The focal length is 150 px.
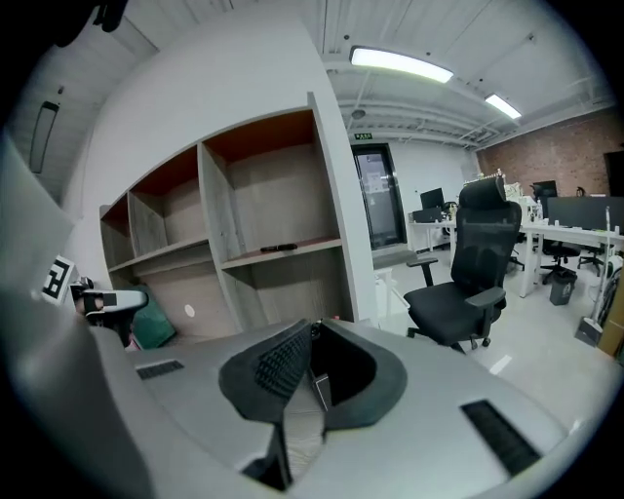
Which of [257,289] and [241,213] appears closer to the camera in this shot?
[241,213]

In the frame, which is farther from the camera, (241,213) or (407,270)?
(407,270)

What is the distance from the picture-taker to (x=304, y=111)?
228 mm

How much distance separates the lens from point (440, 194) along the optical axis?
2002 millimetres

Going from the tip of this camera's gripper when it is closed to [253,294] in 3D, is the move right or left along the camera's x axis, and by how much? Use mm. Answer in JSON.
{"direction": "left", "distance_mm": 167}

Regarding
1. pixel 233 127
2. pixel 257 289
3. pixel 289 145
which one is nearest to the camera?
pixel 233 127

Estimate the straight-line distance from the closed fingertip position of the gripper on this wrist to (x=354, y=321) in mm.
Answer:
216

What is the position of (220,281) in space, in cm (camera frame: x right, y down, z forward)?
(-19.4, 6.8, 26.7)

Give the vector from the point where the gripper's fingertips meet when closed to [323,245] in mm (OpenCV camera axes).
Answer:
(20, -58, 155)

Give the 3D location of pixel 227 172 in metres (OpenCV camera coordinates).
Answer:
(-0.240, -0.205, 0.341)

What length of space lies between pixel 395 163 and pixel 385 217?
1273mm

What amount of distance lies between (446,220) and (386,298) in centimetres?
240.9

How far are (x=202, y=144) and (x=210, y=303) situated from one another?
1.518 feet

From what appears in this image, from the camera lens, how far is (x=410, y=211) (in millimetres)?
2901

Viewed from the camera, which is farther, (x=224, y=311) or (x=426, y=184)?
(x=426, y=184)

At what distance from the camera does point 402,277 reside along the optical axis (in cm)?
210.1

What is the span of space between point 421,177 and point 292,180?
148.29 inches

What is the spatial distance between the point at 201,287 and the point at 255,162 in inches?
16.96

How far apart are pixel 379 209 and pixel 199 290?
10.813 feet

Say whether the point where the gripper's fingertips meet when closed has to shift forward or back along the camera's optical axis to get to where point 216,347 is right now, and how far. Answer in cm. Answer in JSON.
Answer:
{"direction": "back", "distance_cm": 5.2}

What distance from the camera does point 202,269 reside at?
1.301 feet

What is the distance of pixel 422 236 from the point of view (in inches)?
115.50

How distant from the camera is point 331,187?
250 mm

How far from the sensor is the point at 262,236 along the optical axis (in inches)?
15.27

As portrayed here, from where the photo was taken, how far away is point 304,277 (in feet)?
1.33

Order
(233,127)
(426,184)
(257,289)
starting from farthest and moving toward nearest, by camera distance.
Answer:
1. (426,184)
2. (257,289)
3. (233,127)

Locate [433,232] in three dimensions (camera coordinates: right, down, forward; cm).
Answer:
(273.9, -36.4, 289.0)
